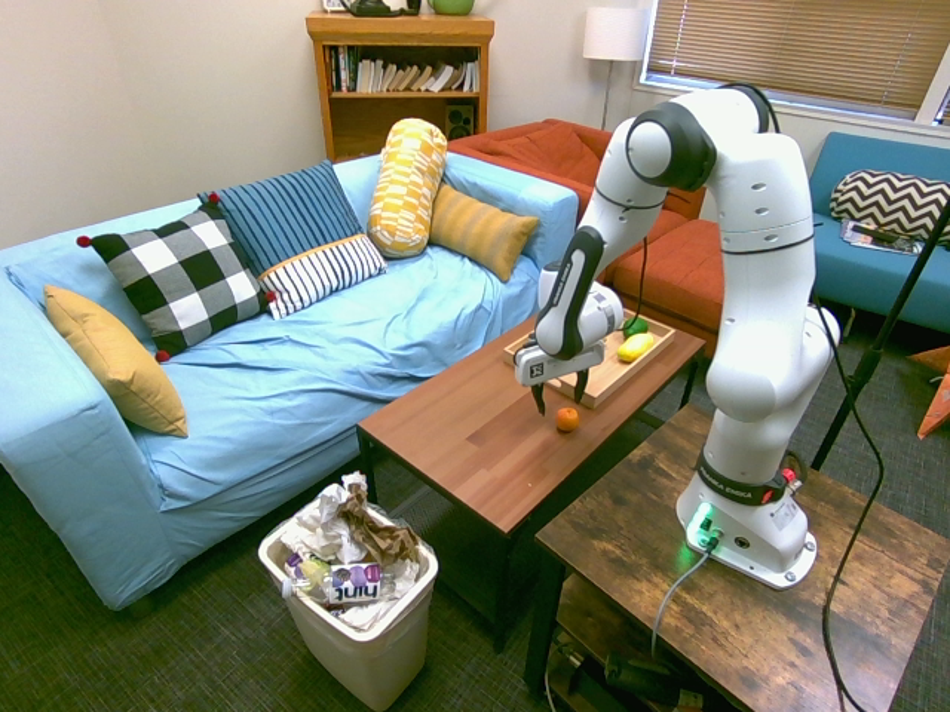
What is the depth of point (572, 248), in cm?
95.2
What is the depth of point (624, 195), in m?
0.882
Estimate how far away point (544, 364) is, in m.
1.214
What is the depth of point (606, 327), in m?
1.064
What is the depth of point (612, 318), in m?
1.068
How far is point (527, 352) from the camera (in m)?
1.198
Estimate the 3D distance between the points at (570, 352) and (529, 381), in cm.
20.5
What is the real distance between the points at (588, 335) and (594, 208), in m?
0.226
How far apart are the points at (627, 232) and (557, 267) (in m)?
0.211
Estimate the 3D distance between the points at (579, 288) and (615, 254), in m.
0.077
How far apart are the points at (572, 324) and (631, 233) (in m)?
0.178
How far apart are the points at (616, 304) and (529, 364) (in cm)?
22.1
